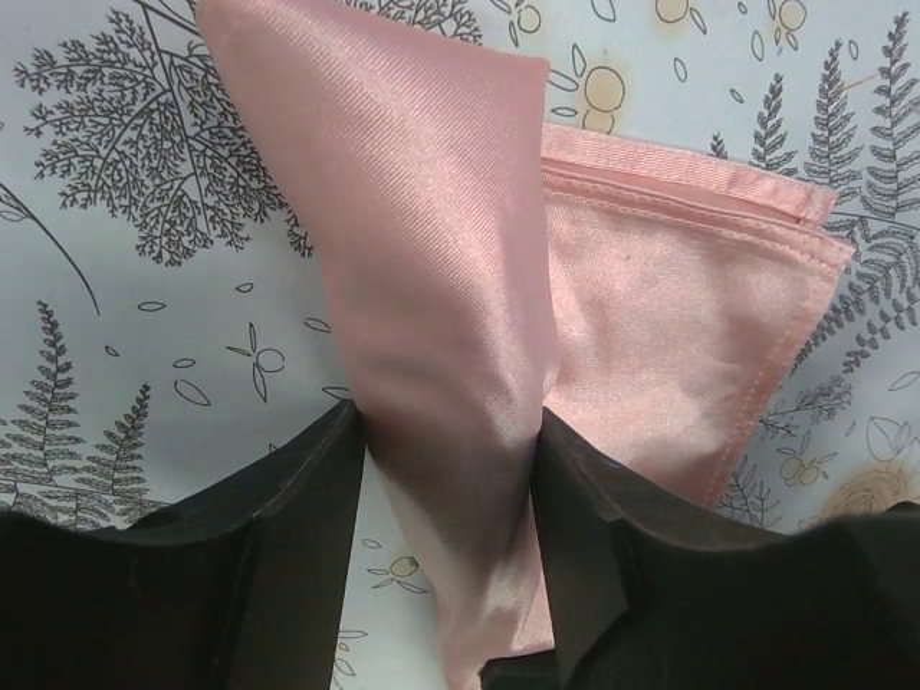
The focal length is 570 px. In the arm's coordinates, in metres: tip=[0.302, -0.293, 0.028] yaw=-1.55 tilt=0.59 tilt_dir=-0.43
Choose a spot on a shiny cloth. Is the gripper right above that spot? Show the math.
Shiny cloth: at (519, 265)
Spot straight below the gripper: (443, 418)
Error right in the image ≈ 0.010 m
Error up in the image ≈ 0.045 m
Image right, in the arm's axes = (cos(yaw), sin(yaw)) = (cos(-1.55), sin(-1.55)) = (0.021, -1.000)
Image up, in the arm's axes = (-sin(yaw), cos(yaw)) = (1.000, 0.021)
Move = error right × image right + error up × image up = 0.010 × (0.021, -1.000) + 0.045 × (1.000, 0.021) = (0.045, -0.009) m
Target = tip + move = (0.302, -0.293) + (0.045, -0.009) = (0.347, -0.302) m
Distance to move = √(0.045² + (-0.009)²) = 0.046 m
Lined up (within 0.02 m)? 0.046 ≥ 0.02, so no
